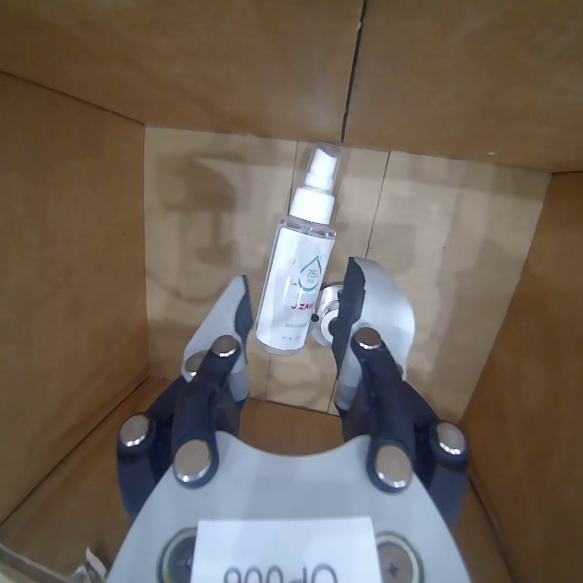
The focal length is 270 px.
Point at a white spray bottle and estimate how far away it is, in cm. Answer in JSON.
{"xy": [305, 239], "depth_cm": 15.9}
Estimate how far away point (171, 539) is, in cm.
4.7
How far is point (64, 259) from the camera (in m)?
0.15
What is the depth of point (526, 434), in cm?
15.4
